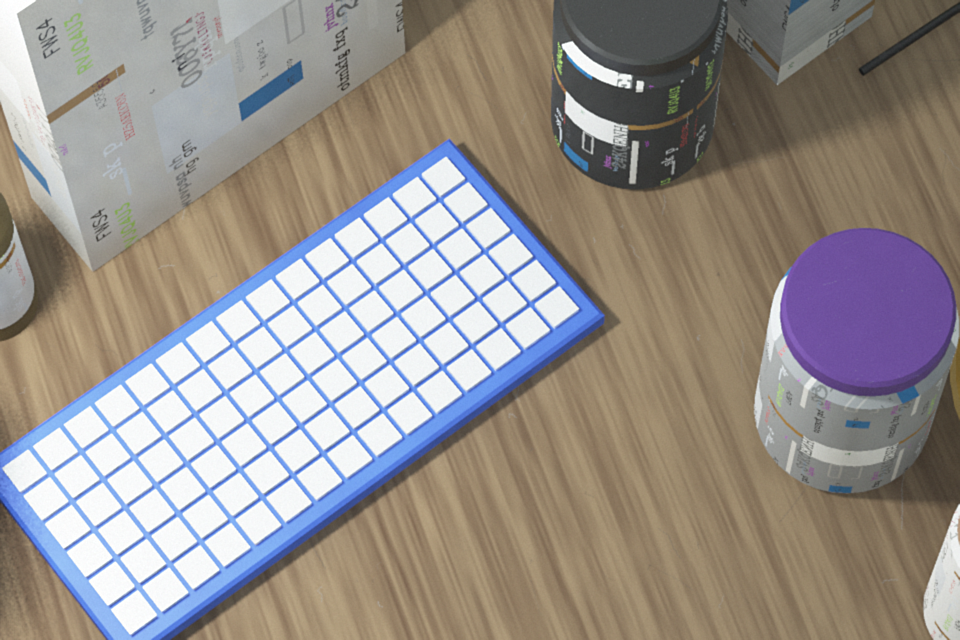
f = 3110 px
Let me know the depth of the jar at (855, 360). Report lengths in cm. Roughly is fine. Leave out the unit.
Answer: 145
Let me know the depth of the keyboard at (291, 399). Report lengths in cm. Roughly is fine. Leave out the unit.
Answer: 158
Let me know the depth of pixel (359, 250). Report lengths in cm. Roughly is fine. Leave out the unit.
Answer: 161
